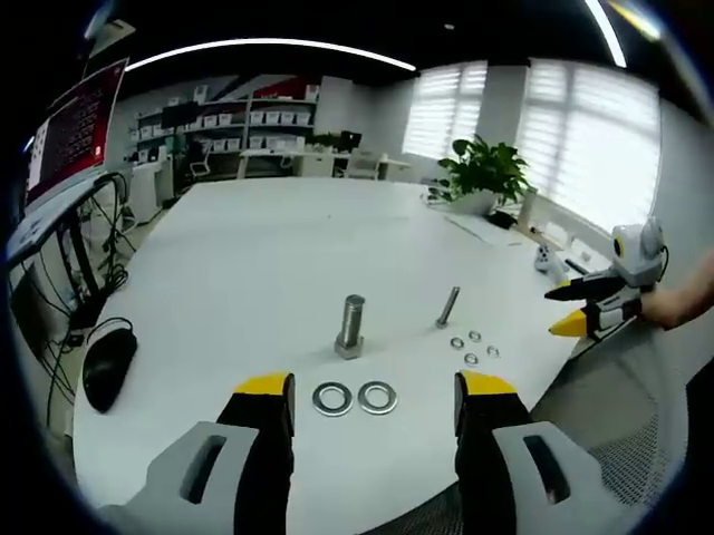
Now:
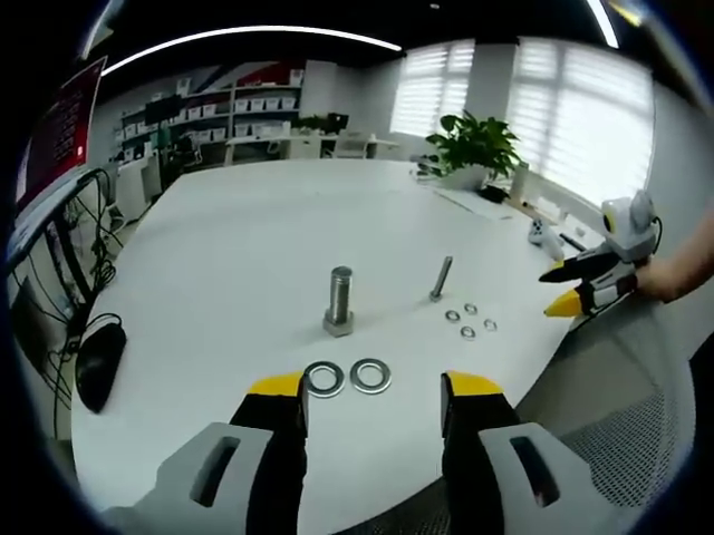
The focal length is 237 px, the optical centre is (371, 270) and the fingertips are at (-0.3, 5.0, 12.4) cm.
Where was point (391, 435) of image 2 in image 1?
[394, 453]
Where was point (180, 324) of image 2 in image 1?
[191, 336]
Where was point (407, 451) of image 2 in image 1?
[411, 466]
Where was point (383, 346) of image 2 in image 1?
[390, 369]
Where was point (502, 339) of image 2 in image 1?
[504, 365]
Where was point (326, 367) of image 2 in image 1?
[335, 388]
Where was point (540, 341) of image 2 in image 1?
[541, 367]
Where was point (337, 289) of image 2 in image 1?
[350, 315]
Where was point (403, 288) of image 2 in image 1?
[411, 315]
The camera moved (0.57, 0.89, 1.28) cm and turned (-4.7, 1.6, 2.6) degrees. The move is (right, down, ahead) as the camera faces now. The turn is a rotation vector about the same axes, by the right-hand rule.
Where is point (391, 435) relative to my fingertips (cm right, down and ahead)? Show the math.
Same point in image 1: (394, 453)
Lens distortion: too large to triangulate
Depth by eye ≈ 15.1 cm
Right of the camera ≈ 1.5 cm
Down from the camera ≈ 12.8 cm
From the fingertips = (right, down, depth) - fingertips = (1.5, 12.8, 15.1) - (-0.3, 5.0, 12.4) = (1.8, 7.8, 2.7) cm
Between the fingers? no
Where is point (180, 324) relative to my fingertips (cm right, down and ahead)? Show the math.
Same point in image 1: (191, 336)
Lens distortion: too large to triangulate
Depth by eye ≈ 19.4 cm
Right of the camera ≈ -21.3 cm
Down from the camera ≈ 6.0 cm
From the fingertips = (right, down, depth) - fingertips = (-21.3, 6.0, 19.4) - (-0.3, 5.0, 12.4) = (-21.0, 1.0, 7.0) cm
Between the fingers? no
